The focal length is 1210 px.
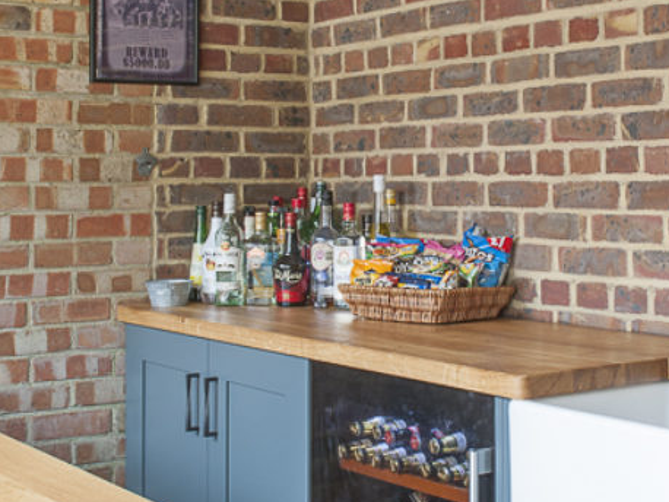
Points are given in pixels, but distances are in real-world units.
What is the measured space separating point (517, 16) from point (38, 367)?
1.65m

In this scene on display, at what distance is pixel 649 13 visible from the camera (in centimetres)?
271

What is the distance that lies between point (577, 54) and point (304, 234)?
3.54 ft

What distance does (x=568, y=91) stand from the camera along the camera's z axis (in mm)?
2914

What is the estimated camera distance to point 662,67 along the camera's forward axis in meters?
2.67

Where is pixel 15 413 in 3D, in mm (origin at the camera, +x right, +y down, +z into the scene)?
(-897, 461, 3483)

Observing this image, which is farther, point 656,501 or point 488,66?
point 488,66

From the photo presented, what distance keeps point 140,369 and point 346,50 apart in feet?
3.72

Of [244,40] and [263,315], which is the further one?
[244,40]

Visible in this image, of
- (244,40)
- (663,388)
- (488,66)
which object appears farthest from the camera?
(244,40)

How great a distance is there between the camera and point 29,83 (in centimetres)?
347

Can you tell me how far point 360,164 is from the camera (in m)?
3.65

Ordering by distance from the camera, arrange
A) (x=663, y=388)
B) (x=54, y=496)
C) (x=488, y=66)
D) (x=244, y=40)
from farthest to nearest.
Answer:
(x=244, y=40) → (x=488, y=66) → (x=663, y=388) → (x=54, y=496)

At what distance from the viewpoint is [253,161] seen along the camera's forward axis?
12.4 feet

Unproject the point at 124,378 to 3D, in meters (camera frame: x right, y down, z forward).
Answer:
(-0.61, 0.38, 3.61)

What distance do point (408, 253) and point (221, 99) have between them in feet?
3.08

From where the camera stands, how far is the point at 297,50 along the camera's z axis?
12.6 feet

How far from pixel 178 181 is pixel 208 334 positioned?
736 mm

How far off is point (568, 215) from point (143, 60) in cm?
140

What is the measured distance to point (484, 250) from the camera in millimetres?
3049

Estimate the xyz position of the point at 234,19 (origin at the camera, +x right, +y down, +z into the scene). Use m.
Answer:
(-0.30, -0.70, 3.74)

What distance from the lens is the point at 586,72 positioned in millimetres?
2868
